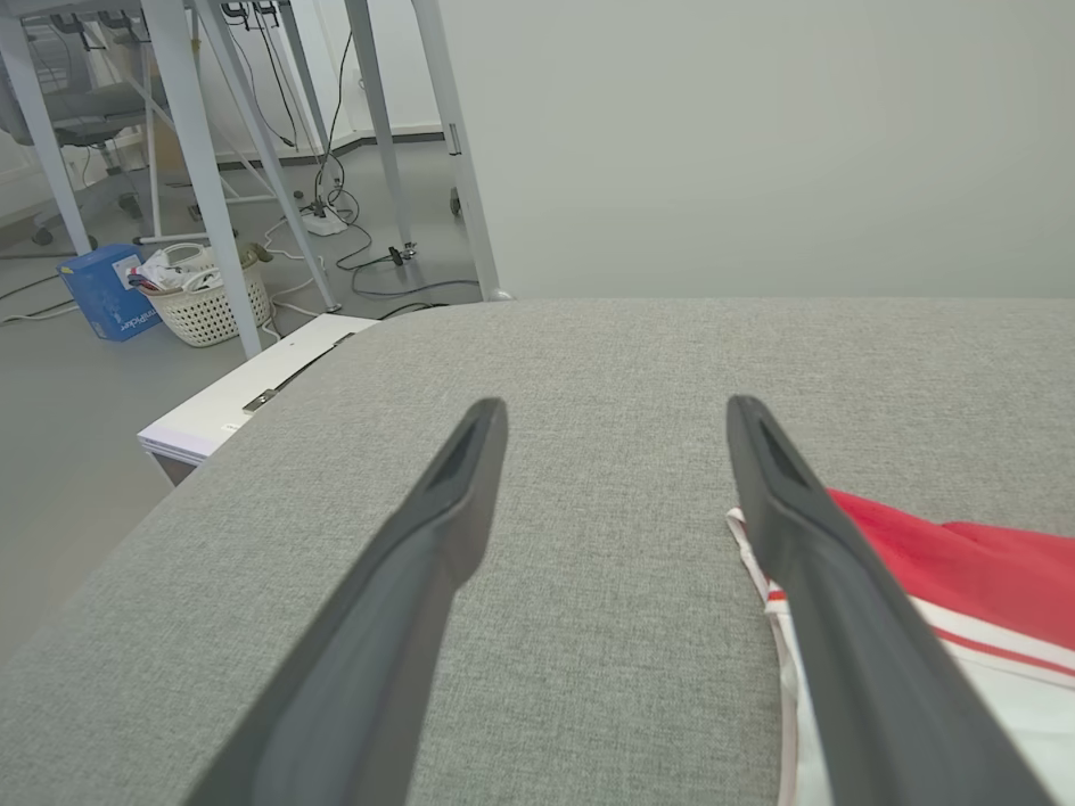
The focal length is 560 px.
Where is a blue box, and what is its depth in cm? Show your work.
Position in the image: (116, 306)
Edges: (94, 250), (130, 336)
Span in the image = √((130 − 94)² + (336 − 250)²) = 93 px
Actual span ≈ 22.8 cm
Depth = focal length × actual span / span in the image = 560 × 22.8 / 93 = 137.3 cm
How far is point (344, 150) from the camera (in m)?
2.762
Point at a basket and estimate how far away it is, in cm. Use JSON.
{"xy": [197, 318], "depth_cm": 127.1}
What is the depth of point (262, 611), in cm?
23.7
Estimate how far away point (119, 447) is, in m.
1.055
